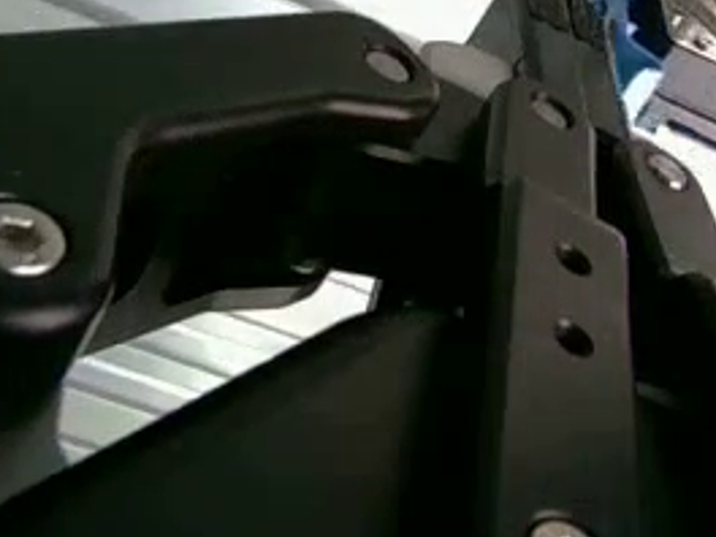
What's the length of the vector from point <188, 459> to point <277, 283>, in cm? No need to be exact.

4

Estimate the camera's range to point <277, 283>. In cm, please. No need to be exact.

11

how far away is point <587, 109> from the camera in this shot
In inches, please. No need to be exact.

5

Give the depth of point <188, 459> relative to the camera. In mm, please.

72

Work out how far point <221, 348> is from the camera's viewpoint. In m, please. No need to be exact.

0.51

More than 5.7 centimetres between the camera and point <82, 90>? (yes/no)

Yes.

